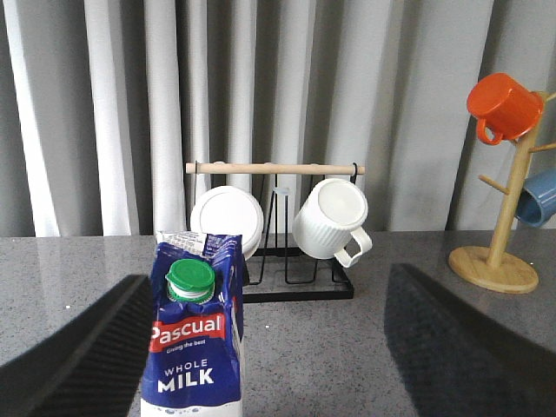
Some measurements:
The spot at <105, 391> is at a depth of 82 mm.
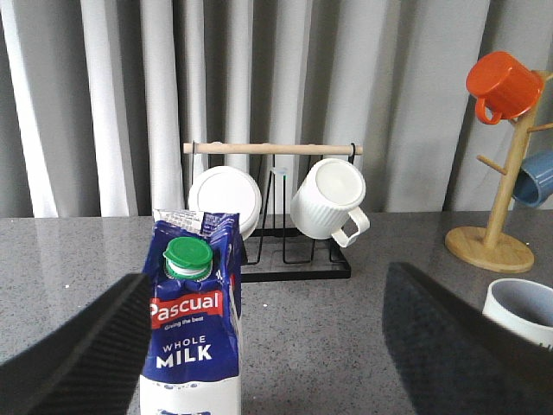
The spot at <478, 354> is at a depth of 72 mm.
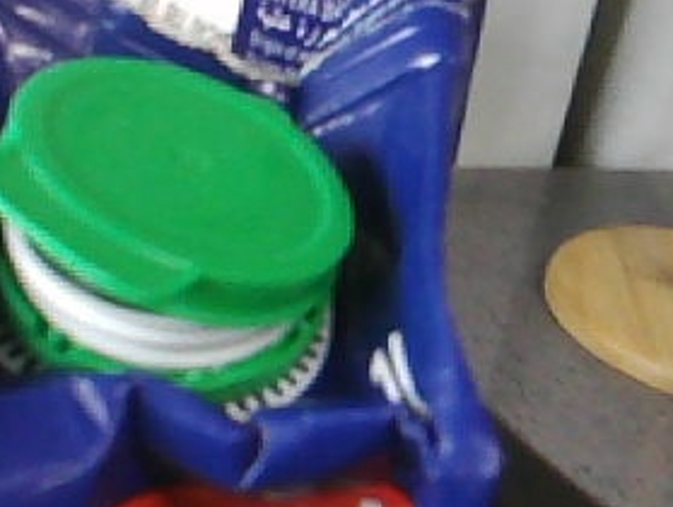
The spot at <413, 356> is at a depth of 88 mm.
